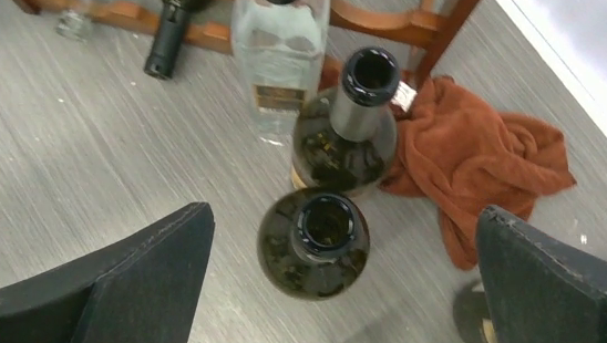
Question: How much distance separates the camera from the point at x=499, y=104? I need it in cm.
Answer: 53.2

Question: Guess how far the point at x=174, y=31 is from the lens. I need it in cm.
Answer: 49.3

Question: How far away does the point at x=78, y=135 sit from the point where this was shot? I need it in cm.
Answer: 51.1

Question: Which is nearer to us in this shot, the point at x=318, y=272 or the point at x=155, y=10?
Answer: point at x=318, y=272

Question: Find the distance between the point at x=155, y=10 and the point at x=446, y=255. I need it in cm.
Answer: 41.1

